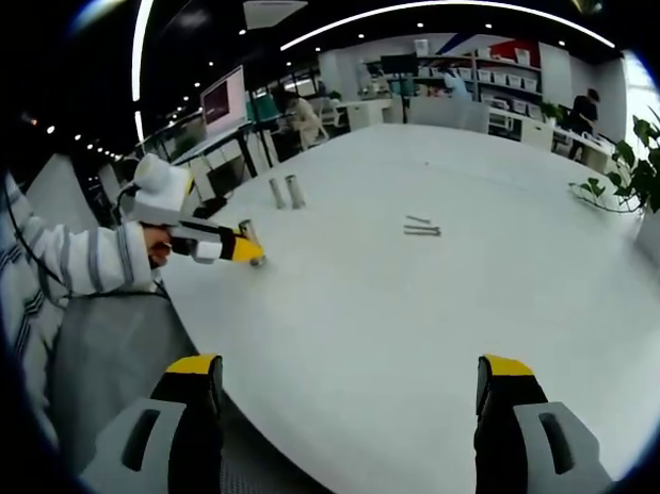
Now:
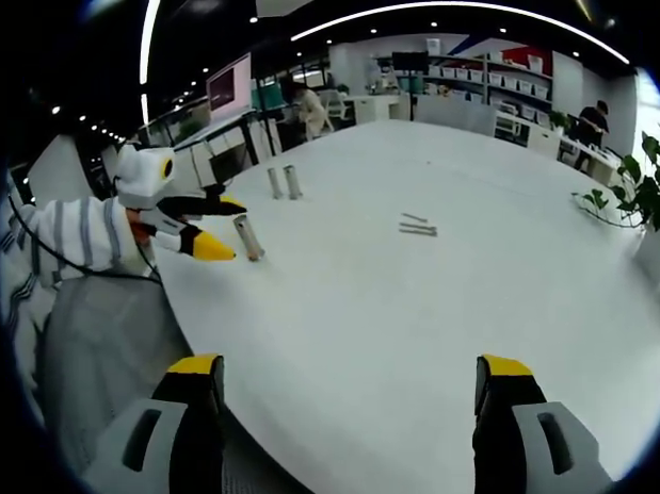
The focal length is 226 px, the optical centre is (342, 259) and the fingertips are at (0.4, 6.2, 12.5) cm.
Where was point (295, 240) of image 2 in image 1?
[301, 247]
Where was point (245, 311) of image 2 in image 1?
[255, 317]
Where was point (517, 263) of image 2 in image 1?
[519, 256]
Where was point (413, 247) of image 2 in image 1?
[416, 248]
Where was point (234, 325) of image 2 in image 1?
[244, 331]
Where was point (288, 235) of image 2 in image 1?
[294, 243]
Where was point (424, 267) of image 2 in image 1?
[430, 267]
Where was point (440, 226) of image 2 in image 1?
[442, 226]
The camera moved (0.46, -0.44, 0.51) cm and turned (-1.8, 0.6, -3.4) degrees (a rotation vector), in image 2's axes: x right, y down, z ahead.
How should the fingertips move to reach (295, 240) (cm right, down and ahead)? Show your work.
In image 1: (301, 247)
Lens distortion: small
Without the rotation = (301, 247) rotated by (1.8, -0.6, 3.4) degrees = (299, 237)
Shift in x = 299 - 295 = 4 px, too small to triangulate
Depth by eye ≈ 31.8 cm
Right of the camera ≈ -6.7 cm
Down from the camera ≈ -2.8 cm
Offset = (right, down, depth) - fingertips = (-6.7, -2.8, 31.8) - (0.4, 6.2, 12.5) = (-7.1, -9.0, 19.3) cm
Would the fingertips close on that exact spot? no
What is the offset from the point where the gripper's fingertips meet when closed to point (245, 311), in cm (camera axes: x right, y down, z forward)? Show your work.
In image 1: (255, 317)
Lens distortion: small
Without the rotation = (255, 317) rotated by (1.8, -0.6, 3.4) degrees = (250, 304)
Shift in y = 304 - 311 = -7 px, too small to triangulate
Depth by eye ≈ 23.5 cm
Right of the camera ≈ -11.0 cm
Down from the camera ≈ 5.9 cm
Offset = (right, down, depth) - fingertips = (-11.0, 5.9, 23.5) - (0.4, 6.2, 12.5) = (-11.4, -0.3, 11.0) cm
Would the fingertips close on that exact spot? no
